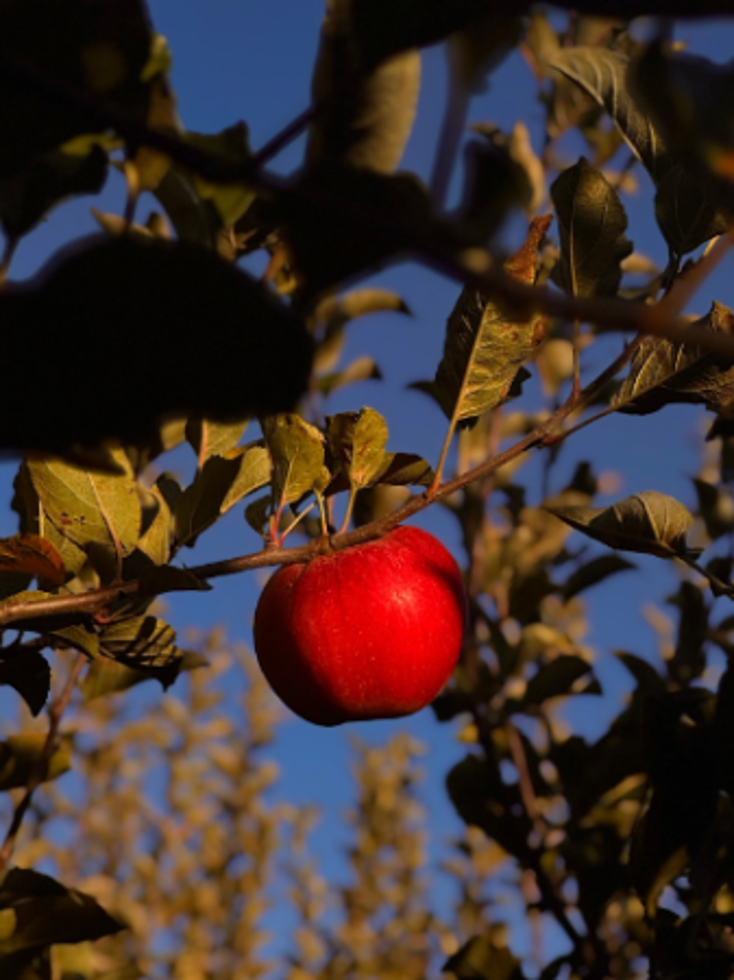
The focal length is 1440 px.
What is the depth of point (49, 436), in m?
0.296
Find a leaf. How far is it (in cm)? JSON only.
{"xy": [488, 343], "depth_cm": 46.6}
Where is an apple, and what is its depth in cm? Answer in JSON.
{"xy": [362, 628], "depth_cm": 51.5}
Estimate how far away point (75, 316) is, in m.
0.293
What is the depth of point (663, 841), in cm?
49.6
